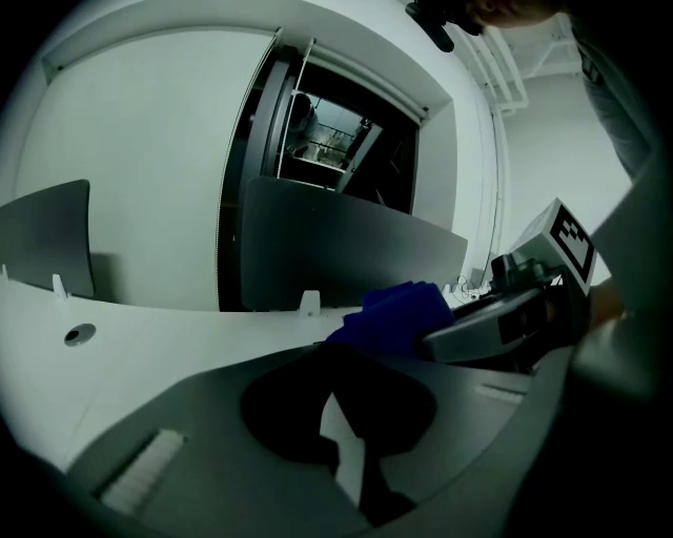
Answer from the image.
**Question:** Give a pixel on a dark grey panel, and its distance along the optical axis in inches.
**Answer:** [346, 252], 12.7 in

